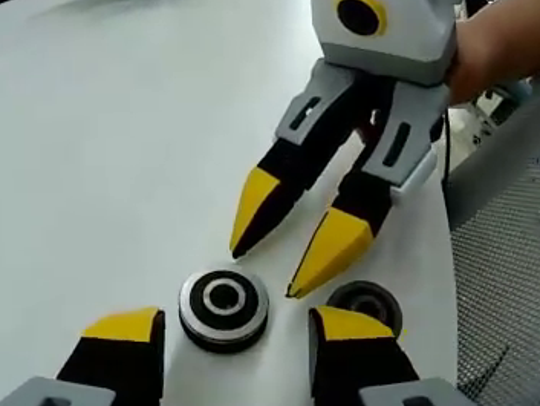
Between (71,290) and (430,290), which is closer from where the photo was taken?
(71,290)

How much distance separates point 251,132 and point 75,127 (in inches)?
6.20

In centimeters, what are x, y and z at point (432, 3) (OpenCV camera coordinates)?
(8.2, -9.3, 12.2)

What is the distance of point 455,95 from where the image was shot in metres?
0.188

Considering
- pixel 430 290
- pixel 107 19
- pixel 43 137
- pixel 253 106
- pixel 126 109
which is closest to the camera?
pixel 430 290

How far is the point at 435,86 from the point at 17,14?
88.6 centimetres

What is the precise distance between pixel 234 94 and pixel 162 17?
32.5 cm

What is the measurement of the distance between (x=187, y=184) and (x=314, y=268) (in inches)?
4.42

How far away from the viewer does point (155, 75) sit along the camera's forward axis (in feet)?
1.065

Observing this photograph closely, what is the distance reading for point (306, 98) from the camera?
0.616ft

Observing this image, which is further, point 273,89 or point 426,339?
point 273,89

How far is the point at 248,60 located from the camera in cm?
38.3

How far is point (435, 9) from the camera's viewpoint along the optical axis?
123 millimetres

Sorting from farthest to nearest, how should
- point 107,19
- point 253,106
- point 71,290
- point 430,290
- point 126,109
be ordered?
point 107,19 > point 253,106 > point 126,109 > point 430,290 > point 71,290

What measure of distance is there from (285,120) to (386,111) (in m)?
0.060

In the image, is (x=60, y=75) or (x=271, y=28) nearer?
(x=60, y=75)

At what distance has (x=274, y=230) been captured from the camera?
0.662ft

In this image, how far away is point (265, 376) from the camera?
0.138 metres

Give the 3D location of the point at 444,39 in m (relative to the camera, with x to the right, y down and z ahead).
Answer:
(0.088, -0.077, 0.128)

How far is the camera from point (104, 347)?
79 millimetres

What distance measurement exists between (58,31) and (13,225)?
1.492 feet

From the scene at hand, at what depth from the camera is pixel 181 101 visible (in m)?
0.292

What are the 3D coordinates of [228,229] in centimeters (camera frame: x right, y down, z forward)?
(-2.5, 1.6, 19.7)
